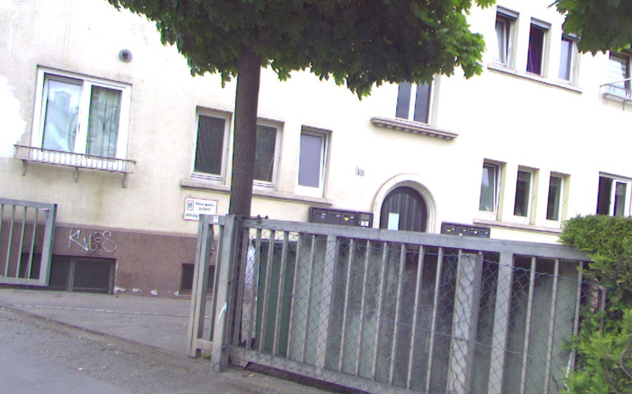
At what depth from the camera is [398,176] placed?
983 cm

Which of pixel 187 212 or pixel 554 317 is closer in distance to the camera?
pixel 554 317

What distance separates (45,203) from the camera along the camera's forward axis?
321 inches

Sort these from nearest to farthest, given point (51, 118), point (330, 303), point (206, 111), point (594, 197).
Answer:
point (330, 303) → point (51, 118) → point (206, 111) → point (594, 197)

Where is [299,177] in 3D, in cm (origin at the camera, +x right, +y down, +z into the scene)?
(-26, -32, 956)

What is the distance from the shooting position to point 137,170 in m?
8.55

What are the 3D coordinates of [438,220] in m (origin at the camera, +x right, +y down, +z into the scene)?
(2.32, 0.43, 10.15)

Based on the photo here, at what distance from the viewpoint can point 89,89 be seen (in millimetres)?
8447

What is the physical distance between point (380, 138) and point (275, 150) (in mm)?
1902

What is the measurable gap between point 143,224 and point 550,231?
789 centimetres

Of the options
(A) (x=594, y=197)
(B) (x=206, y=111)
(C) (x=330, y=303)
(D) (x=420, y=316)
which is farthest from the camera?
(A) (x=594, y=197)

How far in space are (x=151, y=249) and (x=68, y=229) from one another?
3.71 feet

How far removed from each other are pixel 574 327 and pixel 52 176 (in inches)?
291

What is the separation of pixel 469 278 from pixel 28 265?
7037 millimetres

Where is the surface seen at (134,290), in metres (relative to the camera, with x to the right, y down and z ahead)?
(-2.67, 1.36, 8.41)

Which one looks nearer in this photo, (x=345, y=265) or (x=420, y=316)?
(x=420, y=316)

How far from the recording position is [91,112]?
28.1 feet

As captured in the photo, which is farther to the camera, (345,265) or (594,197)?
(594,197)

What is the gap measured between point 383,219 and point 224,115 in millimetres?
3258

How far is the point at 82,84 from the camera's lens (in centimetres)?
852

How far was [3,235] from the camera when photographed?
7913 mm

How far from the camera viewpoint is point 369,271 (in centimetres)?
383

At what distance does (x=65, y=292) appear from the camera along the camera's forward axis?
8.34m
